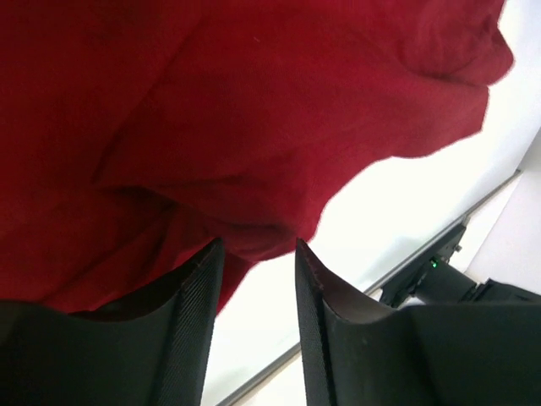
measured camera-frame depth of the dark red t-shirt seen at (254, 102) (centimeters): 11.3
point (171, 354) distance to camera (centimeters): 7.3
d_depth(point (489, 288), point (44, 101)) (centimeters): 32.3
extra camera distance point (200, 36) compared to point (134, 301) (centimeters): 2.1
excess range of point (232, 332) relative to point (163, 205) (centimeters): 10.1
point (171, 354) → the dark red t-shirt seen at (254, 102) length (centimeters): 8.1
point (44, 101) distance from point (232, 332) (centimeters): 18.8
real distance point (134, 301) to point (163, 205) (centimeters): 5.6
